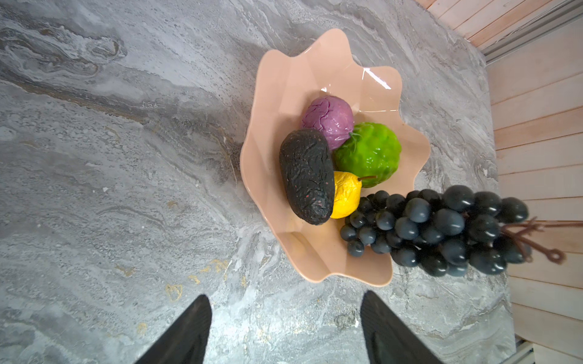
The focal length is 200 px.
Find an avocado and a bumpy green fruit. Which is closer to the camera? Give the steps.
Avocado: at (306, 166), depth ~ 18.8 cm
Bumpy green fruit: at (369, 153), depth ~ 21.8 cm
Depths: 18.8 < 21.8
Closer: avocado
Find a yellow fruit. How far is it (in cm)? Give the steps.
Position in the image: (347, 183)
Endpoints: (345, 216), (348, 172)
Apparent span = sqrt((348 - 345)**2 + (216 - 172)**2) = 44 px
Physical span ~ 4.6 cm
Distance = focal length * physical span / apparent span = 200 * 4.6 / 44 = 20.9 cm
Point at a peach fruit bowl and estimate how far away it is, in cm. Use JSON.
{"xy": [294, 80], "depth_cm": 22.0}
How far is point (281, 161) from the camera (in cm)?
20.4
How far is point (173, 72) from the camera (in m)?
0.21
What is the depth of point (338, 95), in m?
0.26
